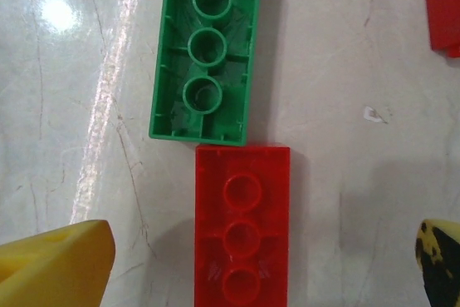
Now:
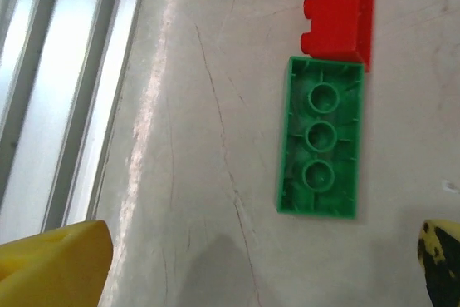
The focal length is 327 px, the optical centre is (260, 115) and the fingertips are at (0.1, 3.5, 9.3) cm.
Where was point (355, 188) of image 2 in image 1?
[246, 110]
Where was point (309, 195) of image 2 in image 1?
[198, 118]
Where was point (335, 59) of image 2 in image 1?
out of view
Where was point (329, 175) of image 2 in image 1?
[217, 94]
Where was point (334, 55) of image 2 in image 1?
out of view
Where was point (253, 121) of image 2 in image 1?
[140, 33]
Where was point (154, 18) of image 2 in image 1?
out of view
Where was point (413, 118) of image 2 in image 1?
[334, 35]
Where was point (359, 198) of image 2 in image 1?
[256, 123]
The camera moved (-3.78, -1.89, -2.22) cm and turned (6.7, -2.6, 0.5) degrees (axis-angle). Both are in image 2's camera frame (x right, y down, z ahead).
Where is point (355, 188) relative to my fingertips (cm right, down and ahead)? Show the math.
Same point in image 1: (246, 110)
Lens distortion: small
Corrected for the turn = (246, 110) rotated by (-6.7, 2.6, -0.5) degrees = (261, 148)
Shift in x = 261 − 355 = -94 px
Pixels from centre = 261 − 260 = 1 px
Depth = (focal length × move right − pixels from centre × move ahead) ÷ shift = (327 × (-3.78) − 1 × (-2.22)) ÷ (-94) = (-1236.06 − (-2.22)) ÷ (-94) = -1233.84 ÷ (-94) = 13.1 cm
Right of the camera = (x − centre x) × depth ÷ focal length = (355 − 260) × 13.1 ÷ 327 = 3.8 cm
Down from the camera = (y − centre y) × depth ÷ focal length = (188 − 115) × 13.1 ÷ 327 = 2.9 cm
Offset = (right, down, depth) − fingertips = (3.8, 2.9, 13.1) − (0.1, 3.5, 9.3) = (3.7, -0.6, 3.8) cm
Between the fingers? no
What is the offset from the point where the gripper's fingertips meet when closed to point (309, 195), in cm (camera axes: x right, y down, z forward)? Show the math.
Same point in image 1: (198, 118)
Lens distortion: small
Corrected for the turn = (198, 118) rotated by (-6.7, 2.6, -0.5) degrees = (213, 157)
Shift in x = 213 − 309 = -96 px
Pixels from centre = 213 − 260 = -47 px
Depth = (focal length × move right − pixels from centre × move ahead) ÷ shift = (327 × (-3.78) − (-47) × (-2.22)) ÷ (-96) = (-1236.06 − 104.34) ÷ (-96) = -1340.4 ÷ (-96) = 14.0 cm
Right of the camera = (x − centre x) × depth ÷ focal length = (309 − 260) × 14.0 ÷ 327 = 2.1 cm
Down from the camera = (y − centre y) × depth ÷ focal length = (195 − 115) × 14.0 ÷ 327 = 3.4 cm
Offset = (right, down, depth) − fingertips = (2.1, 3.4, 14.0) − (0.1, 3.5, 9.3) = (2.0, -0.1, 4.7) cm
Between the fingers? no
